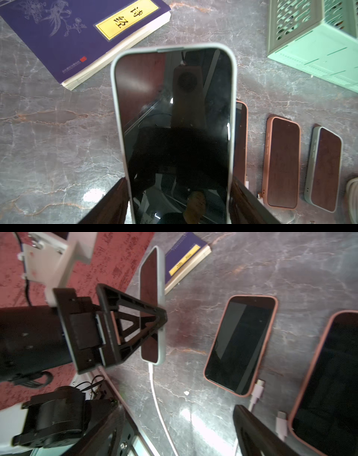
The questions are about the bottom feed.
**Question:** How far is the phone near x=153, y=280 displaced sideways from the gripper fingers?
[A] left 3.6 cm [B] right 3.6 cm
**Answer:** A

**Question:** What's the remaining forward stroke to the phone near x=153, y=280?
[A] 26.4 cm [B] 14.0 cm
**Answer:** B

